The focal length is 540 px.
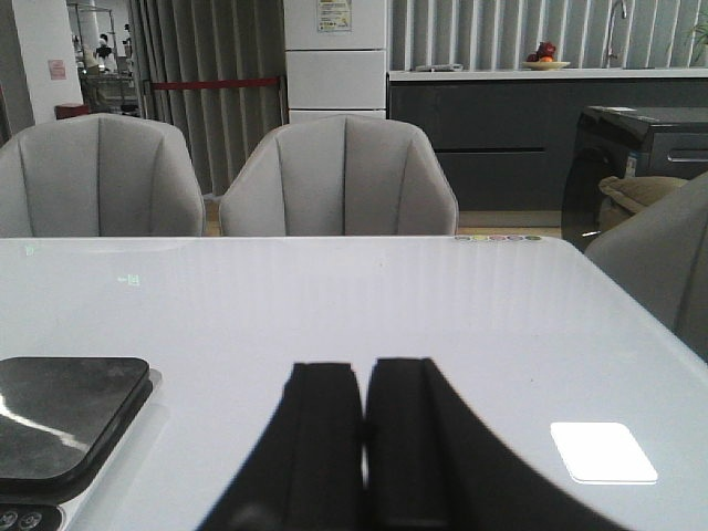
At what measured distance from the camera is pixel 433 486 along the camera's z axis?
0.251ft

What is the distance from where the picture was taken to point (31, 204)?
1125mm

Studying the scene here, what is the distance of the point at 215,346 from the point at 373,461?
494 mm

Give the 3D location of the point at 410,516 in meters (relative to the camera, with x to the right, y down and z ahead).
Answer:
(0.008, 0.034, 0.072)

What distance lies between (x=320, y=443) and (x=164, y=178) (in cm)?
110.1

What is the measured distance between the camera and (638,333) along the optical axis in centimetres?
56.8

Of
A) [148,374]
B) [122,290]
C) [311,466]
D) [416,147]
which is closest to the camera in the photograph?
[311,466]

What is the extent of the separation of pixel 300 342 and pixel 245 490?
0.491 metres

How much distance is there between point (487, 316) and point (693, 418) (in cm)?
21.8

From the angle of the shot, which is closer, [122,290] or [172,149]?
[122,290]

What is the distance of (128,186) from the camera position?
1.145 m

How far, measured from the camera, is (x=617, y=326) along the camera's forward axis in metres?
0.581

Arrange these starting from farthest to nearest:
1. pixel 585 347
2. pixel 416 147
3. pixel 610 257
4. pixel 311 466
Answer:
pixel 416 147
pixel 610 257
pixel 585 347
pixel 311 466

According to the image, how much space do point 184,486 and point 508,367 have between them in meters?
0.299

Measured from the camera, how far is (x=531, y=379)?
0.490m

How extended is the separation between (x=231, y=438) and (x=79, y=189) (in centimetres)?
92.2

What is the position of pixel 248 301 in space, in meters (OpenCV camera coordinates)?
(-0.123, 0.059, 0.654)

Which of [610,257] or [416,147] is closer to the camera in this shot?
[610,257]

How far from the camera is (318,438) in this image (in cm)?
8.3

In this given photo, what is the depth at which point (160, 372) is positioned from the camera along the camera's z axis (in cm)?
50.8

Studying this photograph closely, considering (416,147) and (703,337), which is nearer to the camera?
(703,337)

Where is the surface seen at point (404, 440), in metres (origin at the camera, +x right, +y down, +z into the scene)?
(0.008, 0.029, 0.086)

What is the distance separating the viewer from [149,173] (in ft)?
3.704
